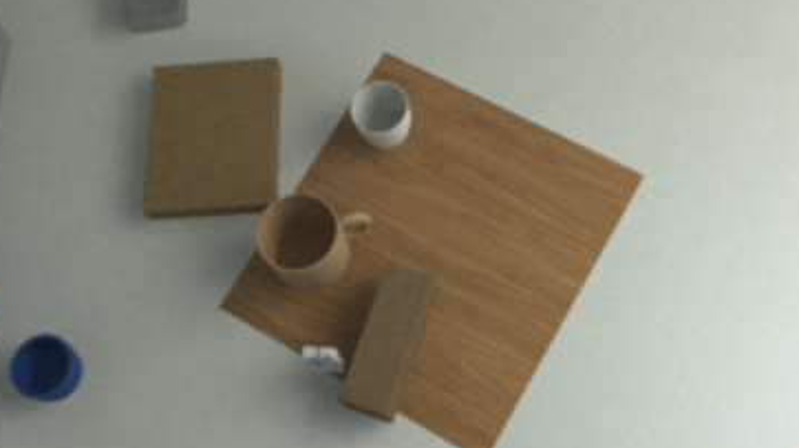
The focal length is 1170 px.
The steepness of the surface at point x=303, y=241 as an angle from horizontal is 0°.
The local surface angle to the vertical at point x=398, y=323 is 90°.
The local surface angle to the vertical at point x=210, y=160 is 90°.
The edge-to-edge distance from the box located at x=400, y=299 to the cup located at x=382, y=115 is 0.131 m.
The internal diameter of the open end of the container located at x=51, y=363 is 0.057 m.
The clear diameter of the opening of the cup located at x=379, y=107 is 0.056 m.
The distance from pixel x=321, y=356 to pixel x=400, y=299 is 0.095 m.
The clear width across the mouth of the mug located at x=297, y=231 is 0.078 m.
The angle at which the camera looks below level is 69°.
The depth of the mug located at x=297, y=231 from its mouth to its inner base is 0.067 m.
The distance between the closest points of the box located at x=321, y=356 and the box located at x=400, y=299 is 0.012 m.
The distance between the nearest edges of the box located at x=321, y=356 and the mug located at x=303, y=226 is 0.072 m.
